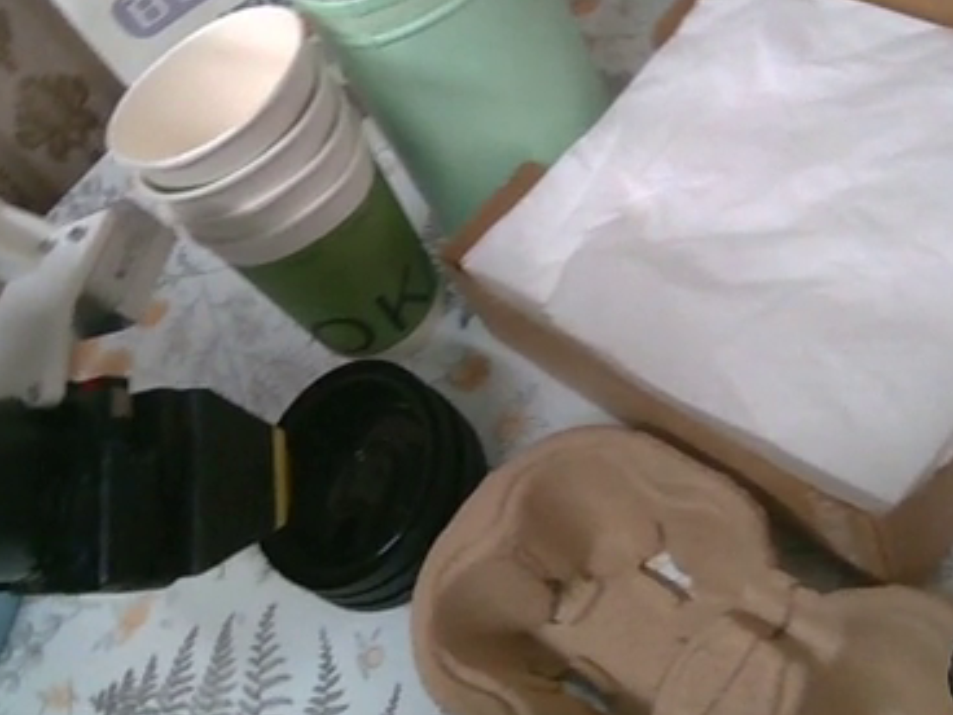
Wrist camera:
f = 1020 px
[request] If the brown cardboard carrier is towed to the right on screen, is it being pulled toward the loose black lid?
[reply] No
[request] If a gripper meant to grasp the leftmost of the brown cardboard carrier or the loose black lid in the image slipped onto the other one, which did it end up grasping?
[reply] The brown cardboard carrier
